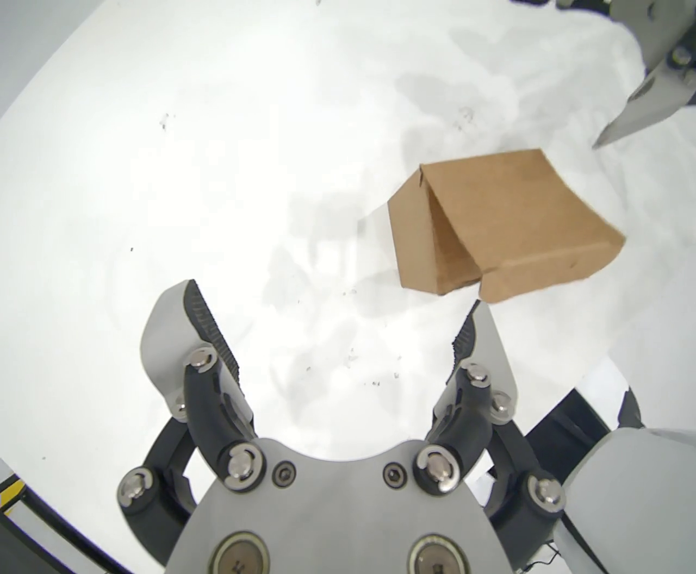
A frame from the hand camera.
what is distance of the surface at column 191, row 318 to the camera
Give it in cm.
8.4 centimetres.
What depth would a depth sensor at the camera report for the surface at column 360, row 131 (cm)?
22.6 centimetres.
does the surface at column 174, row 372 exceed 13 centimetres in distance from the camera
Write 1 for yes and 0 for no.
0
Measure how far the surface at column 594, row 357 and the surface at column 174, row 372 are from each other. Give it in cm.
36.8 centimetres.
